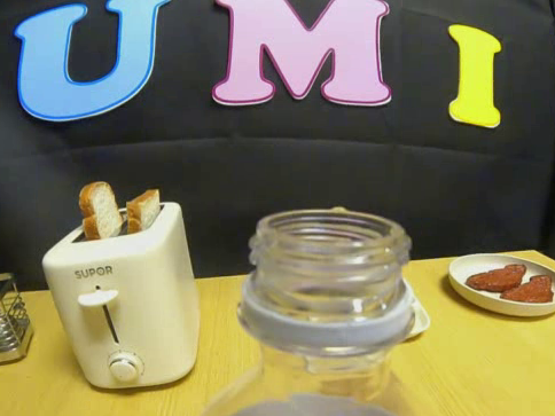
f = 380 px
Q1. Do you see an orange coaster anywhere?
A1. no

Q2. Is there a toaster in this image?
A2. yes

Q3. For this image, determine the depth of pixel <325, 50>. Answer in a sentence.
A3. The distance between the lens and pixel <325, 50> is 68.0 cm.

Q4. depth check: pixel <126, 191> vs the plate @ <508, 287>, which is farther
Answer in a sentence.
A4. Between pixel <126, 191> and the plate @ <508, 287>, the one lying at greater depth is pixel <126, 191>.

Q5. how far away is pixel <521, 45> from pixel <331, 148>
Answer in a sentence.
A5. Measured in 3D, the distance from pixel <331, 148> to pixel <521, 45> is 66.4 cm.

